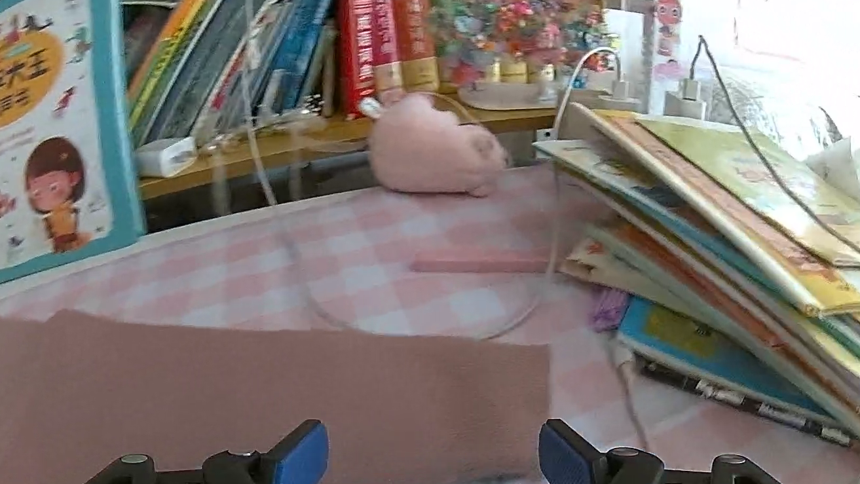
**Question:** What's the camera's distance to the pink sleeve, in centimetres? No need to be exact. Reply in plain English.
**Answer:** I'd estimate 23 centimeters.

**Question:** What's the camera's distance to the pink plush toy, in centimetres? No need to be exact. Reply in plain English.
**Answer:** I'd estimate 37 centimeters.

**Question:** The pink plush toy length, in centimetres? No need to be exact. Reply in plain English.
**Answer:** Roughly 11 centimeters at its longest.

